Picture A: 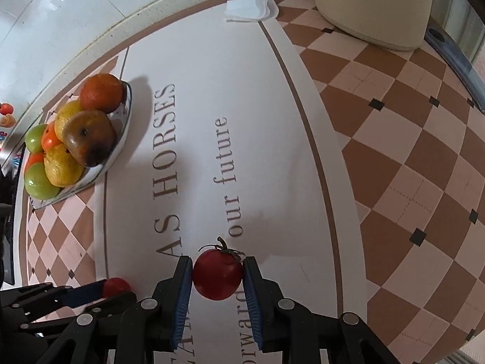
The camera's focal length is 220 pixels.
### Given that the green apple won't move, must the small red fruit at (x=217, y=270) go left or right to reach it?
left

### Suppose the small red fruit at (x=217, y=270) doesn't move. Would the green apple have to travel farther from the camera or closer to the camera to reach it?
closer

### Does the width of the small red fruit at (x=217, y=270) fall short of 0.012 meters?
no

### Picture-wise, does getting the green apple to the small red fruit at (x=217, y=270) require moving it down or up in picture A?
down

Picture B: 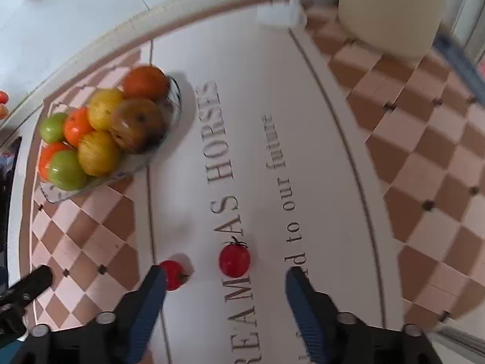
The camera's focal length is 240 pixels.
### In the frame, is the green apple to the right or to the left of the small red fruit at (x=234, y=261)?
left

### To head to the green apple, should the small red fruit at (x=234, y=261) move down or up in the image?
up

